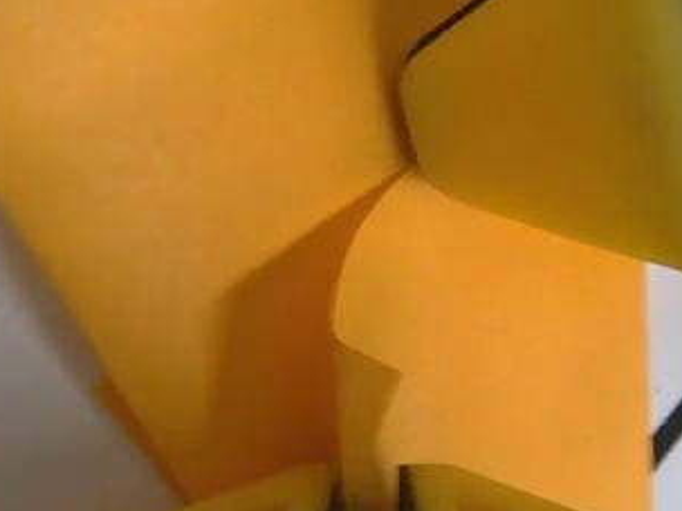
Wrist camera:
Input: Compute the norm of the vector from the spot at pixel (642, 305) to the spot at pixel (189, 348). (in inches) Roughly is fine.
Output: approx. 2 in
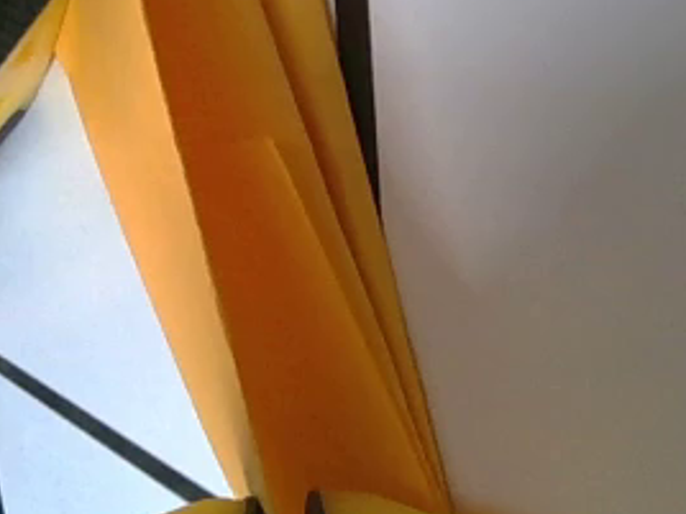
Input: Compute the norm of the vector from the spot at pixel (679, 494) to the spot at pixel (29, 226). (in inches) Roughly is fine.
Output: approx. 4 in
